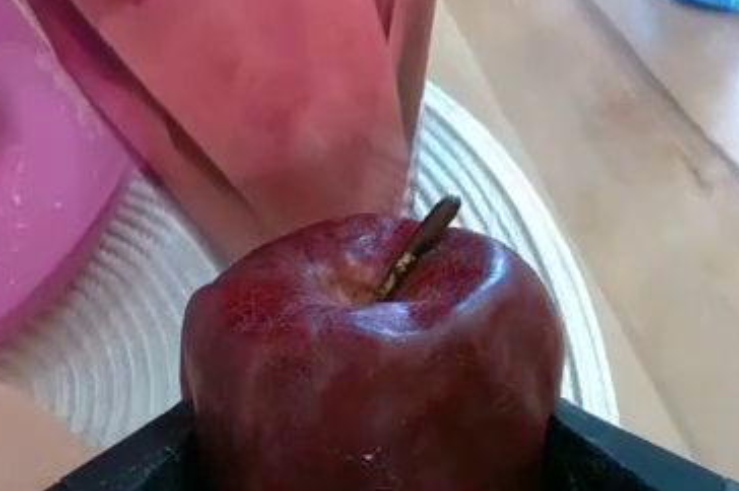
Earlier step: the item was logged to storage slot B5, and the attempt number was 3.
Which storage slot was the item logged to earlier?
Slot B5.
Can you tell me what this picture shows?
A shiny dark red apple is seen close up between dark gripper fingers, with a ridged whitish round surface, a reddish folded item and a pink object behind it on a light wooden surface.
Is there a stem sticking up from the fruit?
Yes, there is.
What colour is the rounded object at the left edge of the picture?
Bright pink.
